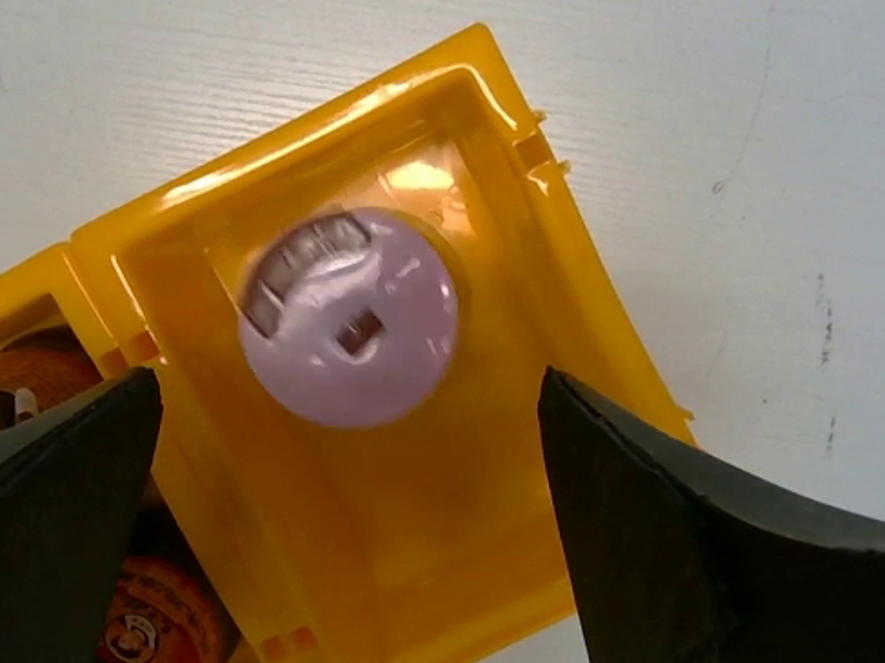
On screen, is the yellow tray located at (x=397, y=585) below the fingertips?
Yes.
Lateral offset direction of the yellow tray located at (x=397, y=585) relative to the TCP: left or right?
Right!
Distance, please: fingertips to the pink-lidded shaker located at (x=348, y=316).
Roughly 1.4 centimetres.
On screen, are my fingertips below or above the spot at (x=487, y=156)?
Below.
